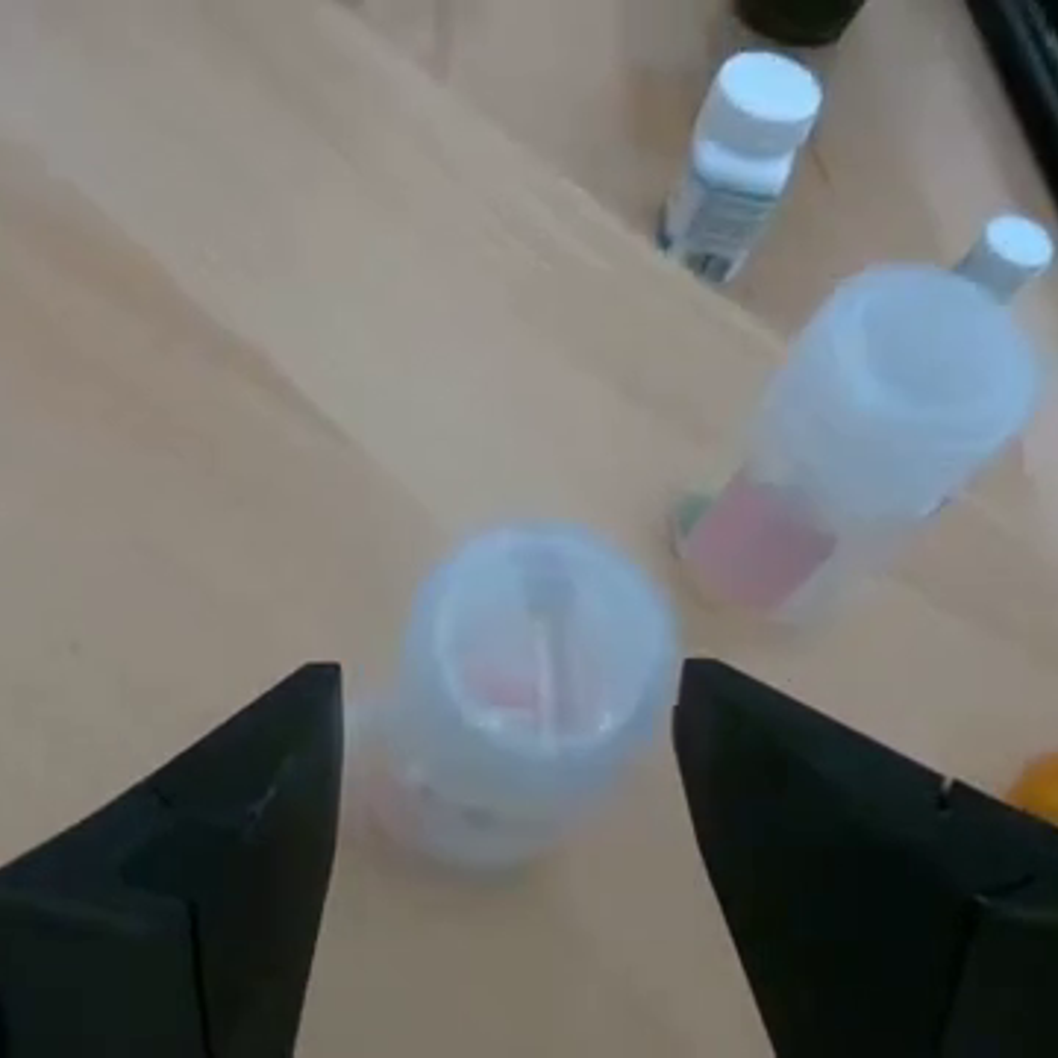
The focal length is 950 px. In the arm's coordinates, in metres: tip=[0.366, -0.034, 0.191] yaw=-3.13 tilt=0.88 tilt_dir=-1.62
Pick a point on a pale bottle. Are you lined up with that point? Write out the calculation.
Pale bottle: pixel (518, 692)
Where the gripper would land if it went straight down: (507, 695)
Error right in the image ~ -0.001 m
Error up in the image ~ -0.003 m
Image right, in the arm's axes = (cos(yaw), sin(yaw)) = (cos(-3.13), sin(-3.13)) = (-1.000, -0.012)
Image up, in the arm's axes = (-sin(yaw), cos(yaw)) = (0.012, -1.000)
Move = error right * image right + error up * image up = -0.001 * (-1.000, -0.012) + (-0.003) * (0.012, -1.000) = (0.001, 0.003) m
New position = tip + move = (0.366, -0.034) + (0.001, 0.003) = (0.367, -0.031) m
Length of the move = sqrt(0.001**2 + 0.003**2) = 0.003 m
Lined up (within 0.02 m)? 0.003 < 0.02, so yes
